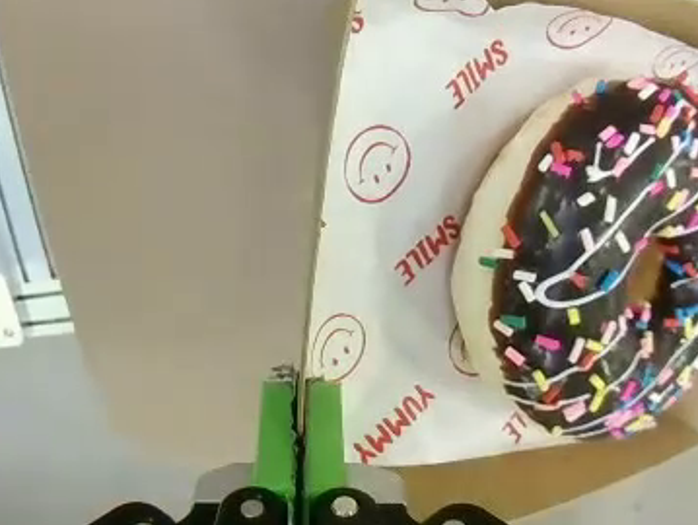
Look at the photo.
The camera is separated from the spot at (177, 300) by 0.50 meters.
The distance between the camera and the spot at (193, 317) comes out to 0.51 meters.
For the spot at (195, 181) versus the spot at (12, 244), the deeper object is the spot at (12, 244).
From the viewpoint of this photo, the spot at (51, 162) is 0.45 meters away.
